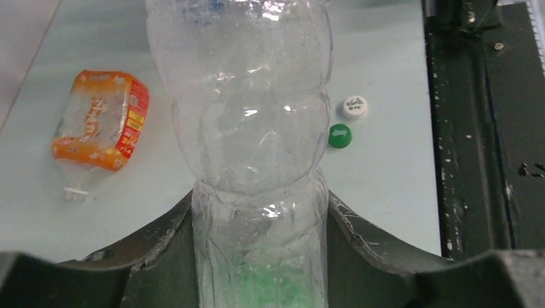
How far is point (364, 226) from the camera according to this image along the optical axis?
0.100 metres

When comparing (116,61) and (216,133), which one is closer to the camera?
(216,133)

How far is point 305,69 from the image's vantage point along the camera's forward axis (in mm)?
89

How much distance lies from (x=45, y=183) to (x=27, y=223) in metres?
0.065

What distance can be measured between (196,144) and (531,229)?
0.366m

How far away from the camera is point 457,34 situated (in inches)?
16.47

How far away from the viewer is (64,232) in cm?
45.0

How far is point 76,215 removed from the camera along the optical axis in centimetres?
45.6

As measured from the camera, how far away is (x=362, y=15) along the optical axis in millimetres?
473

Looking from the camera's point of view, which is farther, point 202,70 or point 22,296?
point 202,70

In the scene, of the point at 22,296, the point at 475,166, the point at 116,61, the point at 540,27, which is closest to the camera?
the point at 22,296

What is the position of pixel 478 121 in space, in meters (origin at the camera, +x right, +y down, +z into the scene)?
(0.240, -0.038, 0.370)

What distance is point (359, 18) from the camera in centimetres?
47.2

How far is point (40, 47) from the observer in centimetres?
64.1

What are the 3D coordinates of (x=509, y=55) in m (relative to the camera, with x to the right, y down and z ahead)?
(0.290, -0.121, 0.389)

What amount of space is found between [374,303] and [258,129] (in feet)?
0.170

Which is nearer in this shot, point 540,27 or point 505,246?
point 505,246

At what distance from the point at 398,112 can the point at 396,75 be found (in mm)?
55

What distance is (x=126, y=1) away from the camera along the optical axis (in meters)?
0.624

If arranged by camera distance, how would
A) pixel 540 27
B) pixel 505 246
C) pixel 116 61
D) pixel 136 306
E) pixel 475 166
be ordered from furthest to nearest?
pixel 116 61, pixel 540 27, pixel 475 166, pixel 505 246, pixel 136 306

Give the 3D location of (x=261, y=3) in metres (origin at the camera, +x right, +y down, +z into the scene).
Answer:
(-0.003, -0.039, 0.081)

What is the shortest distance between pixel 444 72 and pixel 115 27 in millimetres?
572
